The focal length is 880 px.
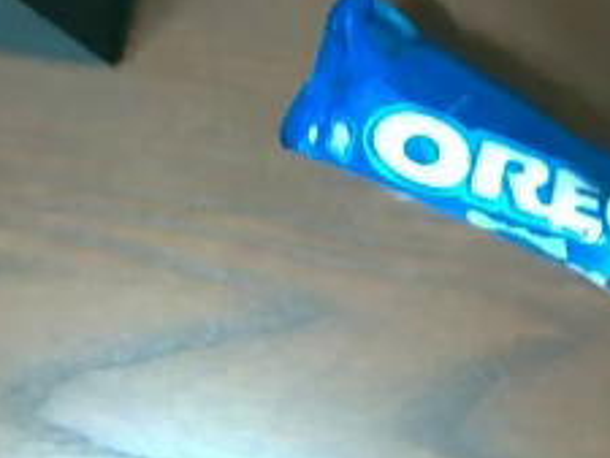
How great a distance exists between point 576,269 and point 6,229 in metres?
0.190

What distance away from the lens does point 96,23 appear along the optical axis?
0.959ft

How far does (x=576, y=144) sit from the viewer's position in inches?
9.71

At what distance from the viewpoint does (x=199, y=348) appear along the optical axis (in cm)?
29.8

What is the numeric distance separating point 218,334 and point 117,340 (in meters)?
0.034

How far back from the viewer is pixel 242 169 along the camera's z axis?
30.2 centimetres

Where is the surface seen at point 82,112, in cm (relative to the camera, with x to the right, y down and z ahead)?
(-7.4, -3.9, 31.2)

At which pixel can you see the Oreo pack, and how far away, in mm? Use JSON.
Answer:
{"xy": [586, 201], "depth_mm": 240}

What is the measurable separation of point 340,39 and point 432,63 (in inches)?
1.09

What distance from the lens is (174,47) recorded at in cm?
30.9

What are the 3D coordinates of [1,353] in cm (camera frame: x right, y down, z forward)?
(-10.1, 4.2, 31.0)

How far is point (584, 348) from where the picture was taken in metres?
0.278

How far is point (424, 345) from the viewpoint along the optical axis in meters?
0.286

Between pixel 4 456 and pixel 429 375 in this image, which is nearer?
pixel 429 375

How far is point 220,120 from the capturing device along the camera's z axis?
0.304 m

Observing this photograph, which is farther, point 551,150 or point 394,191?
point 394,191

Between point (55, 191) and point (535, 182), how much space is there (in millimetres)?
163

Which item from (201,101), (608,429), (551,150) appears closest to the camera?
(551,150)
